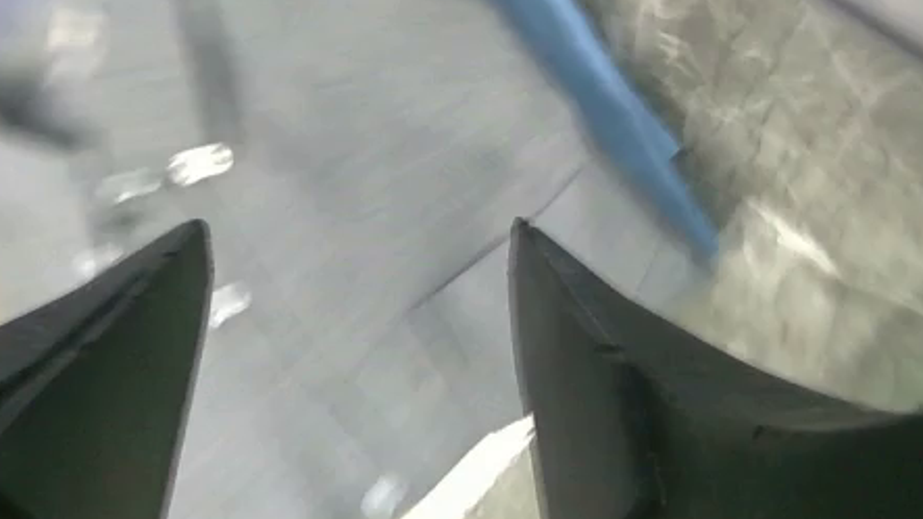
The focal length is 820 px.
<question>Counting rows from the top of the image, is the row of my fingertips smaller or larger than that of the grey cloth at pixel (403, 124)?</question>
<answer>larger</answer>
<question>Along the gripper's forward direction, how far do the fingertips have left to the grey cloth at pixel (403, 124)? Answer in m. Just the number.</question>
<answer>0.082</answer>
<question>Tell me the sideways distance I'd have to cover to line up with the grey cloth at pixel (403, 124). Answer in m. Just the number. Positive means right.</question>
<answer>0.010</answer>
